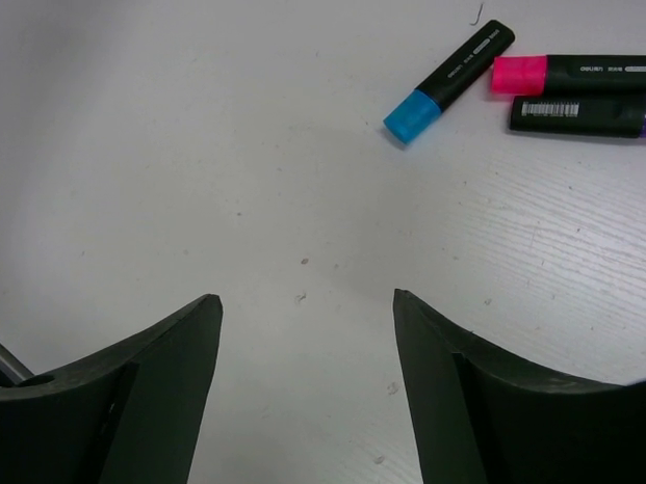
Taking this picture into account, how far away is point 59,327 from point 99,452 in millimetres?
363

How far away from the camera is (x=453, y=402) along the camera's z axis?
0.273ft

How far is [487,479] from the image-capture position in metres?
0.069

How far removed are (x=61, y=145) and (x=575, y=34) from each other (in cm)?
46.0

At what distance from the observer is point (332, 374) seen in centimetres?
28.4

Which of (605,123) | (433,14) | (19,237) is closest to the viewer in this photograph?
(605,123)

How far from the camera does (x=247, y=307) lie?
0.314 m

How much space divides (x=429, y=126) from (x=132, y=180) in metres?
0.264

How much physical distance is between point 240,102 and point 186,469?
0.307m

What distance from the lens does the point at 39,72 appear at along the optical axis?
1.472 feet

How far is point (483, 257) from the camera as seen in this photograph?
269 millimetres

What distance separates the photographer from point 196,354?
118 millimetres

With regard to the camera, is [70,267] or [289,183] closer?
[289,183]

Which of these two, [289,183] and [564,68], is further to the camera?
[289,183]

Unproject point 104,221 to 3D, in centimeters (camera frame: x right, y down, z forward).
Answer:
(-20.1, -1.9, 37.6)

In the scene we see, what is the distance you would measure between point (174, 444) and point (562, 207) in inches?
10.16

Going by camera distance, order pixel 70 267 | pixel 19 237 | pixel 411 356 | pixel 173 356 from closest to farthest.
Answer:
pixel 173 356, pixel 411 356, pixel 70 267, pixel 19 237

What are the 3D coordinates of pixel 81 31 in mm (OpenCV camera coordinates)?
(-260, -227, 439)

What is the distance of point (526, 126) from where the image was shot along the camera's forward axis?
268 millimetres

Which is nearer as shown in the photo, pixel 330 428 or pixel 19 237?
pixel 330 428

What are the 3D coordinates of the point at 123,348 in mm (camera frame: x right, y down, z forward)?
(-46, 25, 94)

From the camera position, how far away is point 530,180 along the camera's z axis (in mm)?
269

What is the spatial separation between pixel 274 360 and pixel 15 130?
39.1 cm
